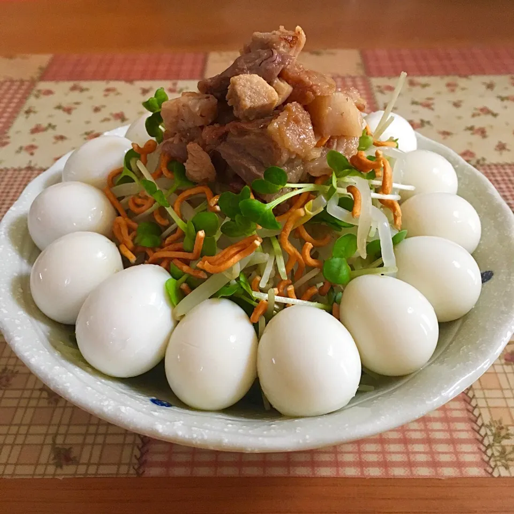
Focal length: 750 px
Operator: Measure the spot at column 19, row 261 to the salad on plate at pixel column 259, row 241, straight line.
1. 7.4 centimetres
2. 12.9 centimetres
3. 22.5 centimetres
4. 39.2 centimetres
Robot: 2
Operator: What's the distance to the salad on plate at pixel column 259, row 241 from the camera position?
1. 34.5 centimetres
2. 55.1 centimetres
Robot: 1
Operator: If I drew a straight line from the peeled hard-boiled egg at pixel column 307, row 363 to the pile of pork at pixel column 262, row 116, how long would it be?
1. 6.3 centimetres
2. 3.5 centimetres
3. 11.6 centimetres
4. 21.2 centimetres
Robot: 3
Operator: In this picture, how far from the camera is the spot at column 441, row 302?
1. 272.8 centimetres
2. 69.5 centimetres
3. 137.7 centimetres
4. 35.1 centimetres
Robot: 4
